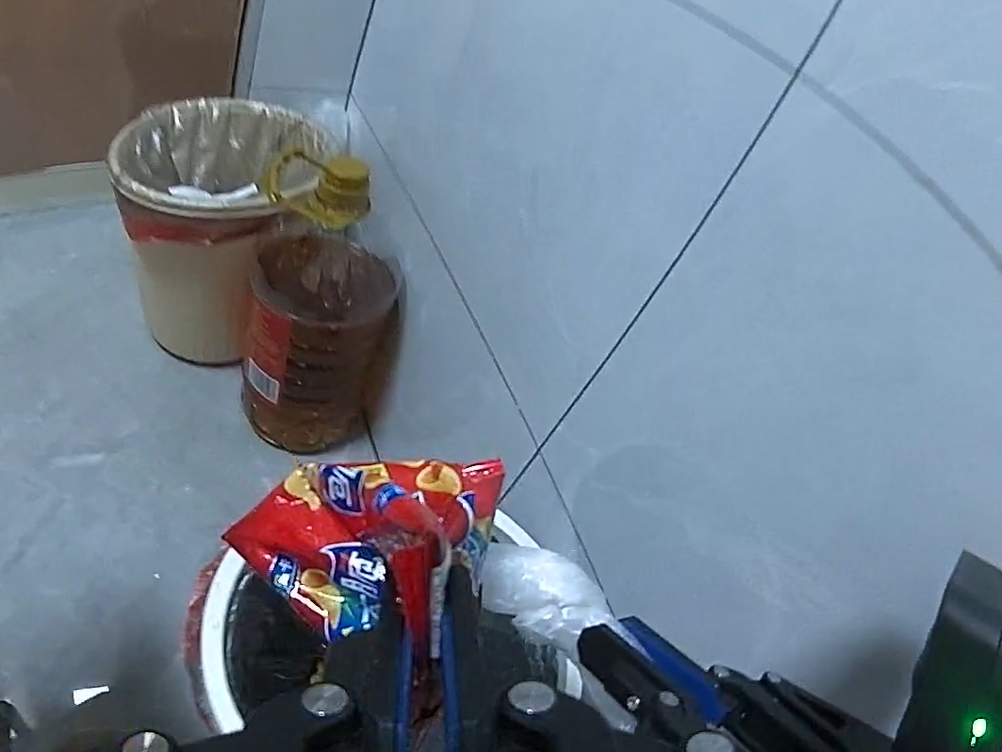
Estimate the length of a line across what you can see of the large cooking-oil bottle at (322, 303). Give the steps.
Real size ≈ 14.6 cm
Opposite edges: (252, 296), (395, 312)
Apparent size = √((395 − 252)² + (312 − 296)²) = 144 px
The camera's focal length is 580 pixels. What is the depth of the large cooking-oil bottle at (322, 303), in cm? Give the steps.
Depth = focal length × real size / apparent size = 580 × 14.6 / 144 = 58.8 cm
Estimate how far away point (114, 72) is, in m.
0.678
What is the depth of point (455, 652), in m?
0.093
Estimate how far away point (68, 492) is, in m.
0.581
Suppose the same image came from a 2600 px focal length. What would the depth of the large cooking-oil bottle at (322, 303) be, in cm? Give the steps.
Depth = focal length × real size / apparent size = 2600 × 14.6 / 144 = 263.6 cm
